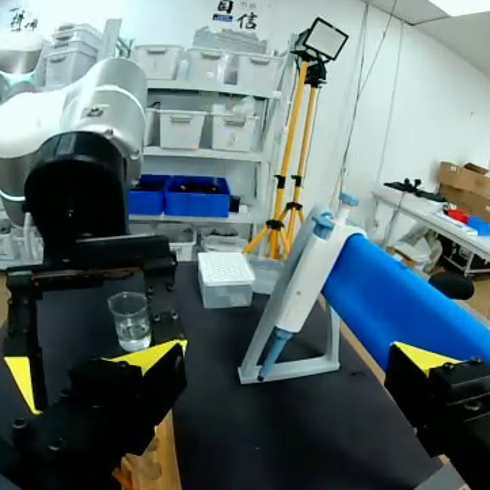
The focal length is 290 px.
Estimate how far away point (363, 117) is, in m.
2.443
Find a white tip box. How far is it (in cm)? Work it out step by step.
Location: (225, 276)
Edge pixels: (198, 280), (254, 280)
Span in pixels = 254 - 198 = 56 px
True span ≈ 11.0 cm
Distance from the camera = focal length * true span / span in pixels = 290 * 11.0 / 56 = 57.0 cm
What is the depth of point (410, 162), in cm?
279.4
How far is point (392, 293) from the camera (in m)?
0.198
